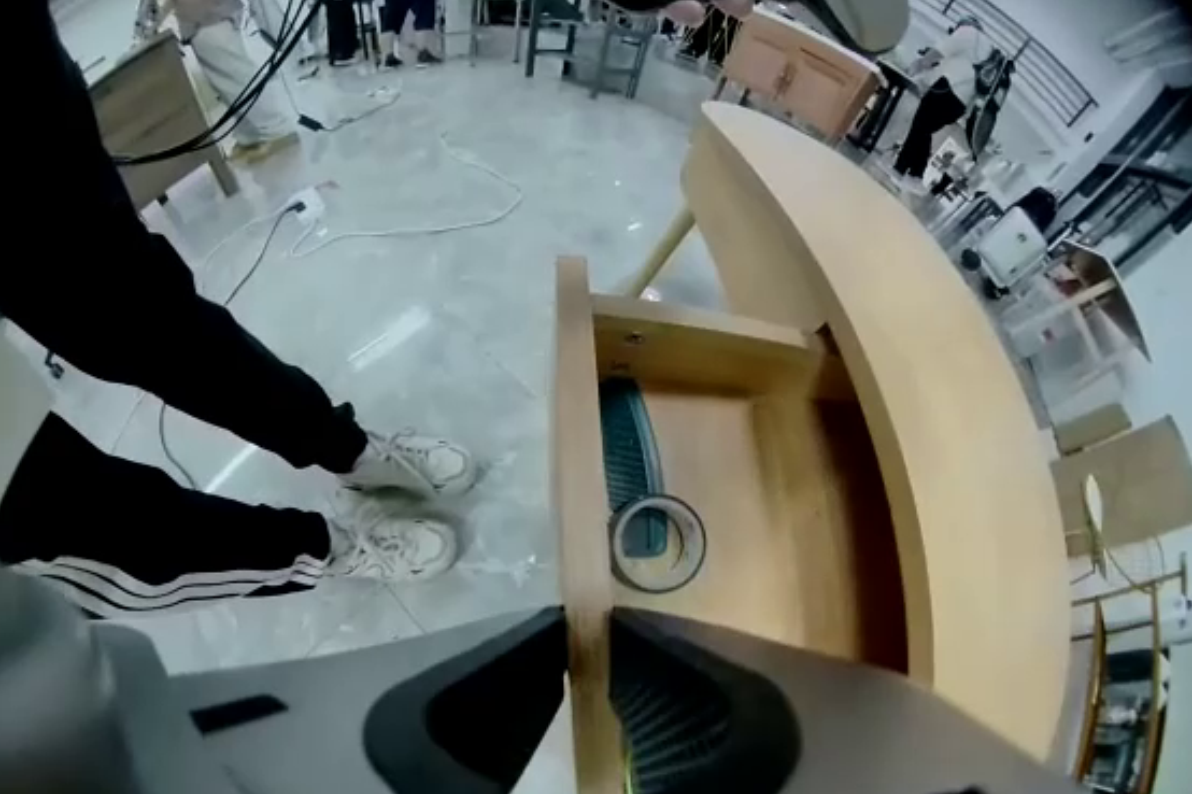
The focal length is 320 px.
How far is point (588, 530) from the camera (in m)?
0.11
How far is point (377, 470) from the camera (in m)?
0.42
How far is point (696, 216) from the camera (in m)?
0.39
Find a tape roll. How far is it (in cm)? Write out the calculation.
Location: (683, 521)
Opposite edges: (657, 495), (657, 592)
Size in pixels = 592 − 495 = 97 px
True size ≈ 4.8 cm
Distance = focal length × true size / size in pixels = 320 × 4.8 / 97 = 15.8 cm
